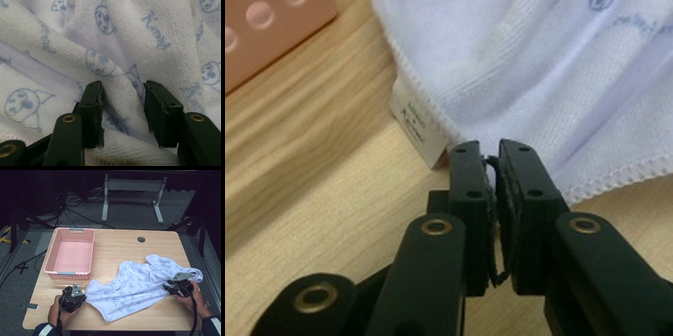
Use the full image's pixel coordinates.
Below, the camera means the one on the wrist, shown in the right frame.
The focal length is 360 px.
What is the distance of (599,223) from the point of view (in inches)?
2.85

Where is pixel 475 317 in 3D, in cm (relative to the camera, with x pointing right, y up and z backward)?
(0.8, -4.7, -11.0)

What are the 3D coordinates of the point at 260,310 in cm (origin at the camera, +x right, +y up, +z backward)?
(-5.9, -4.5, -11.3)

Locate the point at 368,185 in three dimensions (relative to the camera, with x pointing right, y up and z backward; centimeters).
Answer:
(-2.8, -0.6, -12.7)

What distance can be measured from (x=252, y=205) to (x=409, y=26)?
8.4 centimetres

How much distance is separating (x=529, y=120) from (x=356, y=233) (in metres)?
0.070

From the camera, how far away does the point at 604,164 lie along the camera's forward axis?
0.113 metres

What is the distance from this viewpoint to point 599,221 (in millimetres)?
73

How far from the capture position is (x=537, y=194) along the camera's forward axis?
83mm

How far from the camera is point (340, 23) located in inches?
6.08

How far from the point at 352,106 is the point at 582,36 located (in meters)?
0.093

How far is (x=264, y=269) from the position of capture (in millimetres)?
118

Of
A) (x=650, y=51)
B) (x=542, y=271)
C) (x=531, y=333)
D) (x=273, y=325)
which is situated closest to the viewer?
(x=273, y=325)

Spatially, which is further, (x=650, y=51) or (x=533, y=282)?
(x=650, y=51)

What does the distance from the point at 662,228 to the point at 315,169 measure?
0.123 metres

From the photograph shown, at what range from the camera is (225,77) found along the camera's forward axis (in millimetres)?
136

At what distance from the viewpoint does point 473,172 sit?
0.092 meters

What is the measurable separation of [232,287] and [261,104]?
0.225 feet

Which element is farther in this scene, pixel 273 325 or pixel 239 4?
pixel 239 4

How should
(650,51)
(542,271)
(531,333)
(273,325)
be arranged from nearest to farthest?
(273,325)
(542,271)
(531,333)
(650,51)

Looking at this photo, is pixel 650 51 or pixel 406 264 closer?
pixel 406 264

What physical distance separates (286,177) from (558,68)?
4.20 inches

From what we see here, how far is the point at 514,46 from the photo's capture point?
125 millimetres
